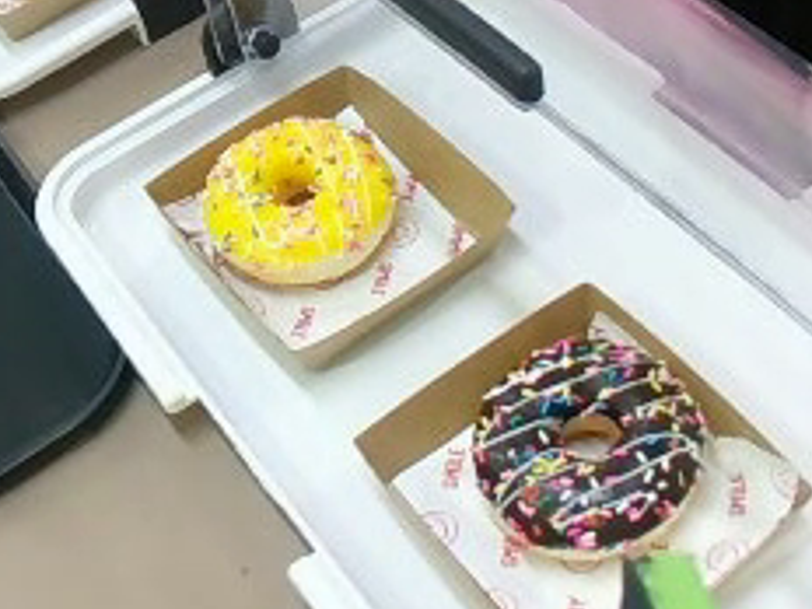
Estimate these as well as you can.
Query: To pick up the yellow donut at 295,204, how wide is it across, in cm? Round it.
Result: 9 cm
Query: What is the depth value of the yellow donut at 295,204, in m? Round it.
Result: 0.62 m
